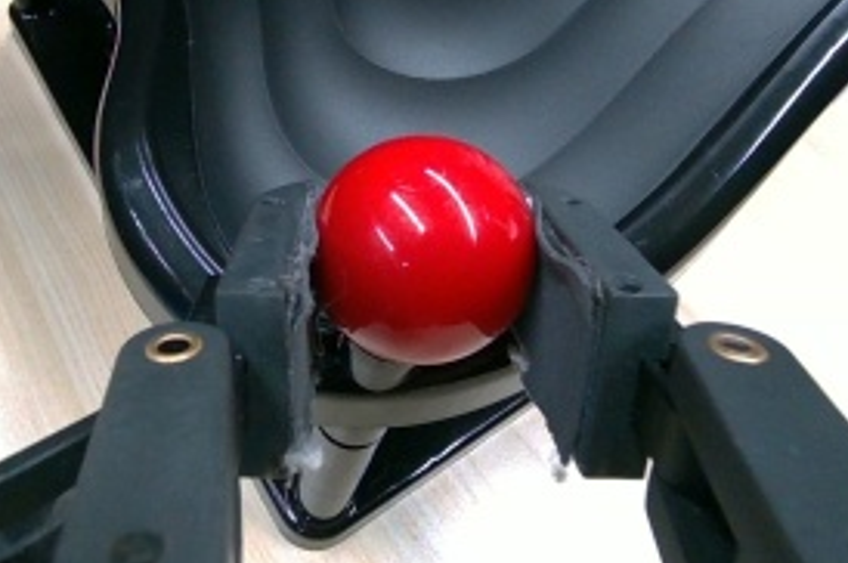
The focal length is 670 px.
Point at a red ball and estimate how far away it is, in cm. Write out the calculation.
Position in the image: (425, 255)
Edge pixels: (425, 137), (425, 363)
Apparent size = 363 - 137 = 226 px
Real size ~ 3.0 cm
Distance from the camera = focal length * real size / apparent size = 670 * 3.0 / 226 = 8.9 cm
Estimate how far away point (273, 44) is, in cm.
16.2
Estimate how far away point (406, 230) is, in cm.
8.3
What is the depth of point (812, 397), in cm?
6.1
